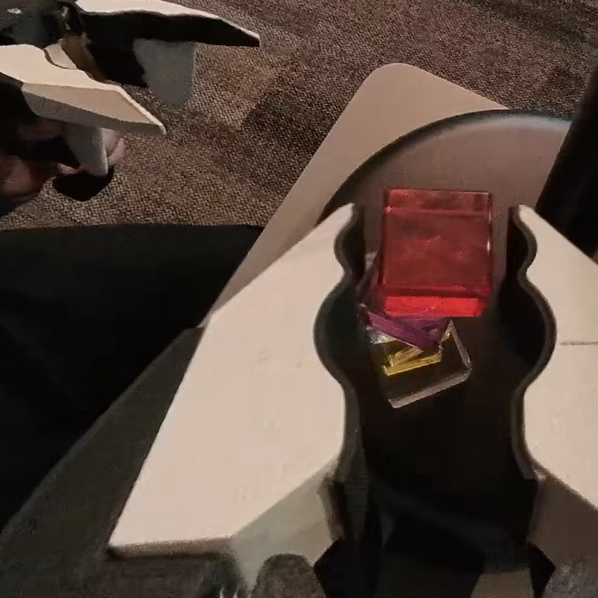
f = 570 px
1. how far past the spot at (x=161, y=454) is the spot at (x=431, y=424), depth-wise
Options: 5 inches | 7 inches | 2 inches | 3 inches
7 inches
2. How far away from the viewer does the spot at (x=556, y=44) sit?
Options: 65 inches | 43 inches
43 inches
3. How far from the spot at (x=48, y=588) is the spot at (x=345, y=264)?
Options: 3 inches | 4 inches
3 inches
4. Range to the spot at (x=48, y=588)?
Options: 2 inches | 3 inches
3 inches
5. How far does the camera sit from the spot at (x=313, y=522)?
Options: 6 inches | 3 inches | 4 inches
3 inches
